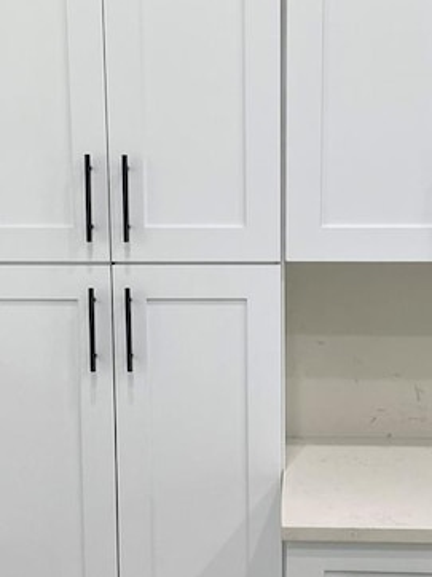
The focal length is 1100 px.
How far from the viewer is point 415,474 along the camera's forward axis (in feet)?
7.80

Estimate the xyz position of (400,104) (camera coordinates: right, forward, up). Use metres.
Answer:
(0.37, 2.21, 0.37)

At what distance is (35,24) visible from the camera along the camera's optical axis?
2236 mm

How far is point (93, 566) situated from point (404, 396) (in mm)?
829

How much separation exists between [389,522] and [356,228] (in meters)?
0.59

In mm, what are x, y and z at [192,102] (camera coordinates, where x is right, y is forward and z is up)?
(-48, 2232, 375)

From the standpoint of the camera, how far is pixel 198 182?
2256mm

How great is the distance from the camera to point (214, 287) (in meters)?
2.29

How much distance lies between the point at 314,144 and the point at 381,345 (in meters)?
0.61

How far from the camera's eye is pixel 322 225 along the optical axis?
2.25m

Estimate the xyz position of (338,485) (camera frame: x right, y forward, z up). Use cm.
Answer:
(26, 231, -41)

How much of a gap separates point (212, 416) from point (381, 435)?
522 mm

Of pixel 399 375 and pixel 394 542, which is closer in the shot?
pixel 394 542

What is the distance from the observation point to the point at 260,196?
7.39ft

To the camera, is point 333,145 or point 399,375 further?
point 399,375

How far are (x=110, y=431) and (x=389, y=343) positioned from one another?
0.71m

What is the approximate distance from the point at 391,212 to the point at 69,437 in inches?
32.7

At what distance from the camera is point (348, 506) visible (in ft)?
7.19

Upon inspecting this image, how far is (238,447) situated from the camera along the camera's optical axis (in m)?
2.34

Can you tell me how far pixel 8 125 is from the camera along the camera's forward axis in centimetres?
227
